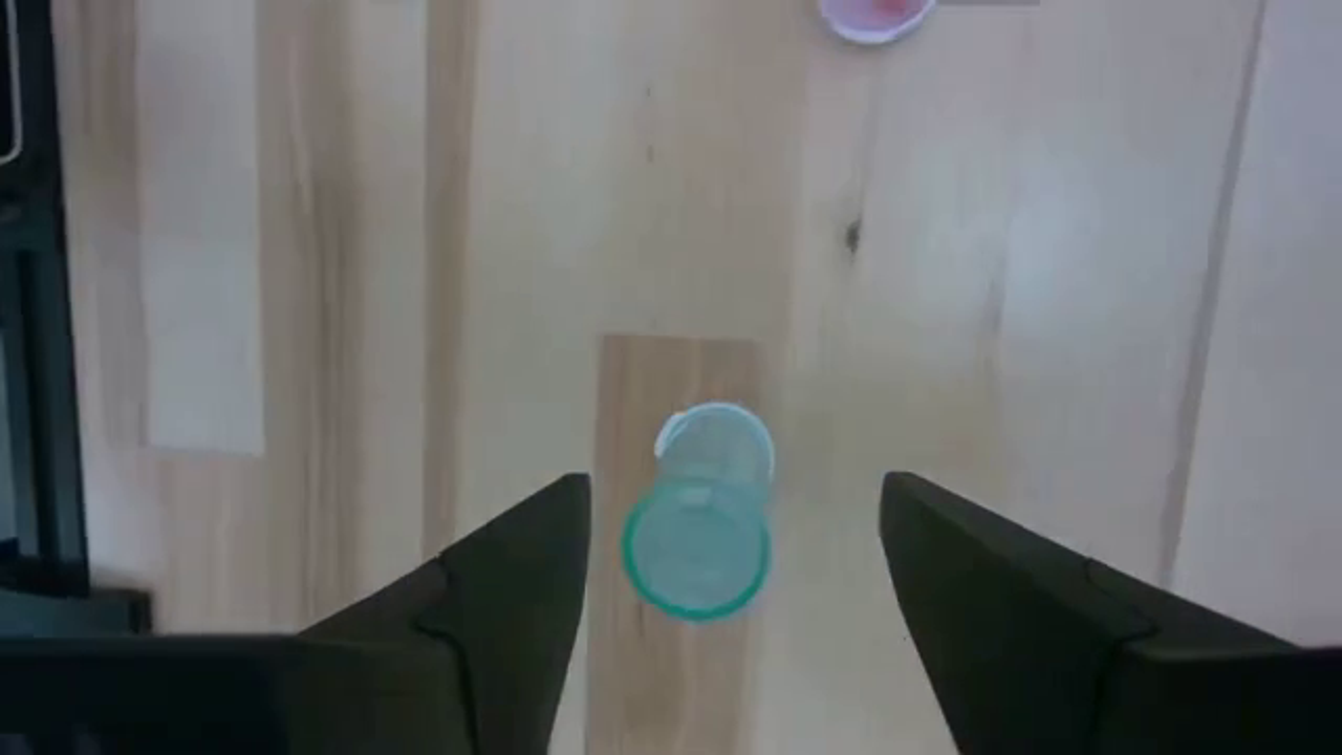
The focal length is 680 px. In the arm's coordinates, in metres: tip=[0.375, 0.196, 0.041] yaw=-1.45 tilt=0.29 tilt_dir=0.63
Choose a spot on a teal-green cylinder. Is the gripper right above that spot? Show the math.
Teal-green cylinder: pixel (703, 516)
Where the gripper would land: (739, 495)
Offset right in the picture: about -0.005 m
Offset up in the picture: about 0.000 m
Picture right, in the arm's axes = (cos(yaw), sin(yaw)) = (cos(-1.45), sin(-1.45)) = (0.121, -0.993)
Picture up, in the arm's axes = (-sin(yaw), cos(yaw)) = (0.993, 0.121)
Move = offset right * picture right + offset up * picture up = -0.005 * (0.121, -0.993) + 0.000 * (0.993, 0.121) = (-0.001, 0.005) m
Goal = tip + move = (0.375, 0.196) + (-0.001, 0.005) = (0.374, 0.201) m
Distance to move = sqrt((-0.001)^2 + 0.005^2) = 0.005 m
Lined up (within 0.02 m)? 0.005 < 0.02, so yes
